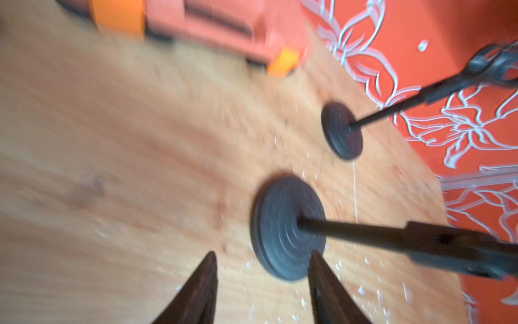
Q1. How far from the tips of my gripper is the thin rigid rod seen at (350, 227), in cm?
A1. I'd put it at 10.7cm.

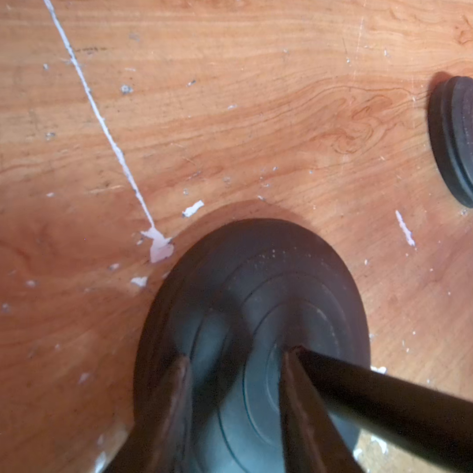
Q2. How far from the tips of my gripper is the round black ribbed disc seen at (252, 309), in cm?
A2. I'd put it at 2.1cm.

